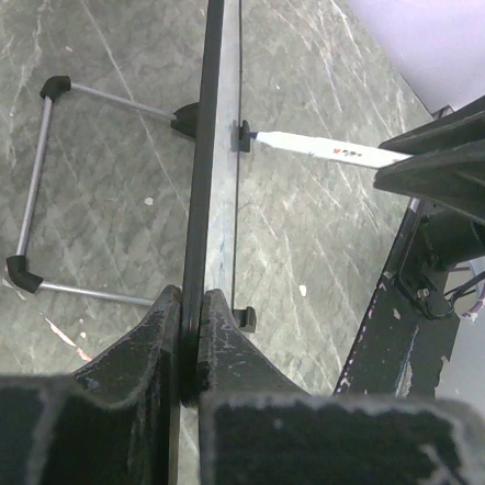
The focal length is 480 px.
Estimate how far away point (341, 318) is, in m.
0.437
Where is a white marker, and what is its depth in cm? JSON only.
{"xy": [334, 150], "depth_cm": 22.9}
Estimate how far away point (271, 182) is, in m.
0.440
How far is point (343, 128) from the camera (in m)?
0.541
